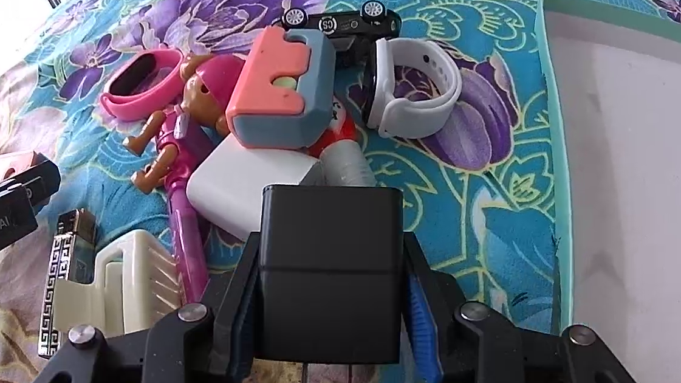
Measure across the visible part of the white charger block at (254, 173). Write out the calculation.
Actual size ≈ 4.4 cm
Edges: (201, 214), (287, 150)
Size in pixels = √((287 - 201)² + (214 - 150)²) = 107 px
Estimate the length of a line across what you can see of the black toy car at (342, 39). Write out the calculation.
Actual size ≈ 3.1 cm
Edges: (340, 11), (345, 66)
Size in pixels = √((345 - 340)² + (66 - 11)²) = 55 px
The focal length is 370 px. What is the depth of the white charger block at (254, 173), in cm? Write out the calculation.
Depth = focal length · actual size / size in pixels = 370 · 4.4 / 107 = 15.2 cm
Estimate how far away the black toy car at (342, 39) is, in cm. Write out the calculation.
Depth = focal length · actual size / size in pixels = 370 · 3.1 / 55 = 20.9 cm
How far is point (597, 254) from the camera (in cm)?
11.9
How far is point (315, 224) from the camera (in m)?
0.100
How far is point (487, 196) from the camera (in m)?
0.149
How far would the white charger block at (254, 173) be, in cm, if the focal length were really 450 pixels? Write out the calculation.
Depth = focal length · actual size / size in pixels = 450 · 4.4 / 107 = 18.5 cm
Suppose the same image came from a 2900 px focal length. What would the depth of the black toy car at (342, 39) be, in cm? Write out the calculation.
Depth = focal length · actual size / size in pixels = 2900 · 3.1 / 55 = 163.5 cm
